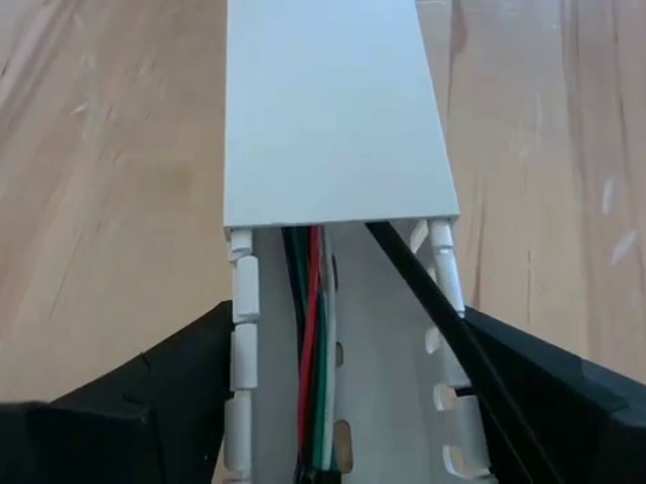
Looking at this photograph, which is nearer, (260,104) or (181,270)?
(260,104)

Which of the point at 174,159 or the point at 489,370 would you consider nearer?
the point at 489,370

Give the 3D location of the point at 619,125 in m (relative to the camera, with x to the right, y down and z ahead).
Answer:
(0.108, -0.043, 0.168)

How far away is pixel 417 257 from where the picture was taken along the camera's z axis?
10.2cm

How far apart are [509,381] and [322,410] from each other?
0.156ft

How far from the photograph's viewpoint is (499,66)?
176mm

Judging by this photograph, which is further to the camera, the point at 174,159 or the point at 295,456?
the point at 174,159

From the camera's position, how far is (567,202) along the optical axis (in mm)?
154

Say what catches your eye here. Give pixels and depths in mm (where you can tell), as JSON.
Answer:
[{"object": "cables", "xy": [311, 338]}, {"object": "flat white lid", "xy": [333, 108], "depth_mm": 103}]

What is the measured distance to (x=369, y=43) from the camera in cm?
11.1

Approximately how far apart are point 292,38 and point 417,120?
38mm

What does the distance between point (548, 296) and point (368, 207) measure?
0.081 meters

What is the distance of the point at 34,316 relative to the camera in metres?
0.129

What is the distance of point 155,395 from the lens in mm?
58

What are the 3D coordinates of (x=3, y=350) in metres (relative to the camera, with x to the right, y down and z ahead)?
(-0.097, 0.033, 0.124)

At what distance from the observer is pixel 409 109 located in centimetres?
10.4

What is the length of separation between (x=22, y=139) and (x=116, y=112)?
3.6 centimetres

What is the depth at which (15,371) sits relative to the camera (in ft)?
0.401
